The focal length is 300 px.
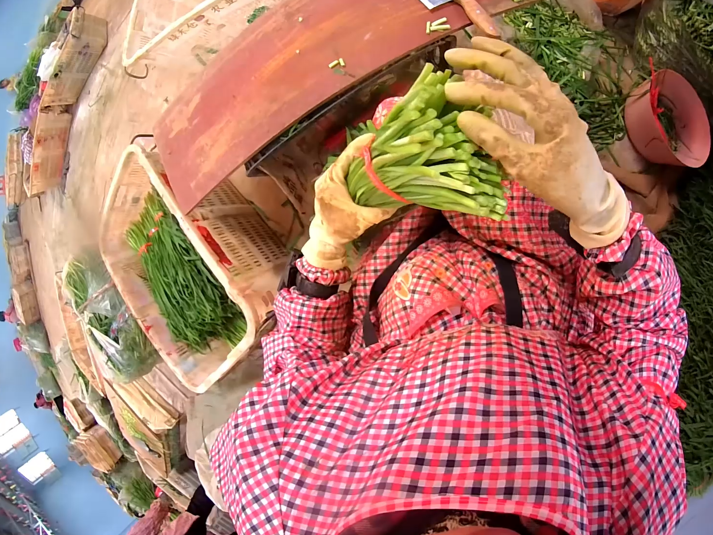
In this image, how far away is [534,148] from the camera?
0.533 feet

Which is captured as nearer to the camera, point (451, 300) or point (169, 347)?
point (451, 300)

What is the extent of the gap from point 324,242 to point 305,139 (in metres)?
0.514

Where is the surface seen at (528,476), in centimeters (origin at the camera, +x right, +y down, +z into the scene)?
(8.9, 11.1, 11.0)

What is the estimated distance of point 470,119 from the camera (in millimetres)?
182

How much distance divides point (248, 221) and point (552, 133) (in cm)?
86.3

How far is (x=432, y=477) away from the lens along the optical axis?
0.440 ft

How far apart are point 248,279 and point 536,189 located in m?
0.648

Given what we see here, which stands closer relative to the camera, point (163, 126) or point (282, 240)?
point (163, 126)

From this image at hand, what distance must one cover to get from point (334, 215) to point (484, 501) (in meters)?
0.329

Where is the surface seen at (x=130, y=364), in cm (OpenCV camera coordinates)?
(-77.0, 33.4, 77.1)

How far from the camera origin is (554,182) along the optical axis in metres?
0.164

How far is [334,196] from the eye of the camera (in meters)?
0.352

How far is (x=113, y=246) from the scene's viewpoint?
82.8cm

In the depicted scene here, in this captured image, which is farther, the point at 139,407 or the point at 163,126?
the point at 139,407

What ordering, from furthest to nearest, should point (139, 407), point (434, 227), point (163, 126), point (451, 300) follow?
point (139, 407), point (163, 126), point (434, 227), point (451, 300)

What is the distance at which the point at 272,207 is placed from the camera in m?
0.928

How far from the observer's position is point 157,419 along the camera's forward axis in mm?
1083

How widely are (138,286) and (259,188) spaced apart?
0.565 m

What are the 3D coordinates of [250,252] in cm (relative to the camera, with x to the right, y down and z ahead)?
(-28.8, -3.9, 78.6)

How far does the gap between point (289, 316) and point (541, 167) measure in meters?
0.343

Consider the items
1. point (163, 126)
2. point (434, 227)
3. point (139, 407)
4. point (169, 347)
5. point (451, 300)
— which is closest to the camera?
point (451, 300)

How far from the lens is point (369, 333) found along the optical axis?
15.87 inches
